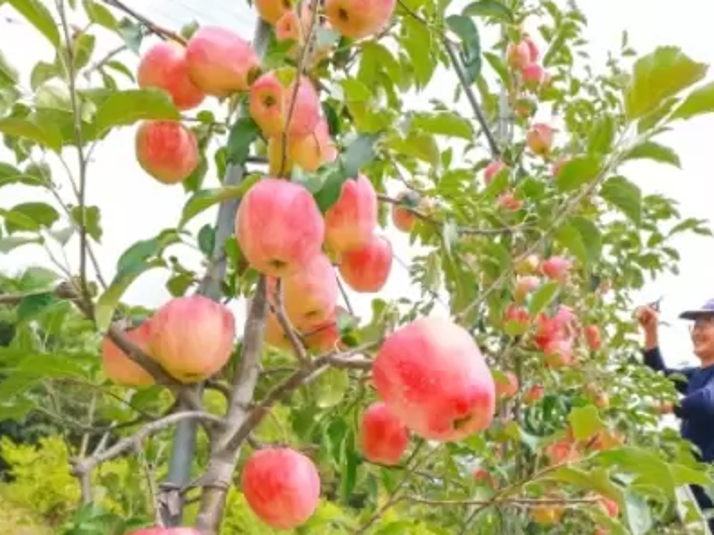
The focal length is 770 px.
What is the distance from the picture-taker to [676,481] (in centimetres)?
68

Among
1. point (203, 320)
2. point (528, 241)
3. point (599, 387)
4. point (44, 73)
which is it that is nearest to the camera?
point (203, 320)

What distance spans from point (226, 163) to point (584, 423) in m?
0.44

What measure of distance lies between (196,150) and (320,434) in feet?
1.29

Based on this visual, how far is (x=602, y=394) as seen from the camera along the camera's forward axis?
6.03 feet

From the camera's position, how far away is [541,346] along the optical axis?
168 cm

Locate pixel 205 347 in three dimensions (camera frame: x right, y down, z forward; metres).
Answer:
(-0.12, 0.07, 0.65)

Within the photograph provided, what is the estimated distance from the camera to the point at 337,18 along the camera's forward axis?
0.70 metres

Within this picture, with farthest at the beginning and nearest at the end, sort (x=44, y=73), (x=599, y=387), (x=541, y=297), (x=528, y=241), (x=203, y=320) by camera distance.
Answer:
(x=599, y=387) > (x=528, y=241) > (x=541, y=297) > (x=44, y=73) > (x=203, y=320)

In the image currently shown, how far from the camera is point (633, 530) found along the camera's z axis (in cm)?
65

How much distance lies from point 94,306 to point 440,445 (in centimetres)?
58

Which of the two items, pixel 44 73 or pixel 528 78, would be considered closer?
pixel 44 73

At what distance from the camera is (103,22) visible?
789 mm

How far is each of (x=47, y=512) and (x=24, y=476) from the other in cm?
36

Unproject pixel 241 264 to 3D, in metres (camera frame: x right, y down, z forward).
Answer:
(-0.11, 0.00, 0.75)

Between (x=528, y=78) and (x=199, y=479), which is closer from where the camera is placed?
(x=199, y=479)

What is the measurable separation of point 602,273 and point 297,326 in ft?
5.86

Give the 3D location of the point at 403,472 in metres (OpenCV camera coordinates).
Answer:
(0.06, 0.27, 1.01)

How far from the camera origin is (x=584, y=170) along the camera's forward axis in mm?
722

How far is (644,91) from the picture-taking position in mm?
608

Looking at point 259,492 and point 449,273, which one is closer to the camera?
point 259,492

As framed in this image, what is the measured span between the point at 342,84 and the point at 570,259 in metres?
1.37

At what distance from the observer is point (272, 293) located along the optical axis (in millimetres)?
657
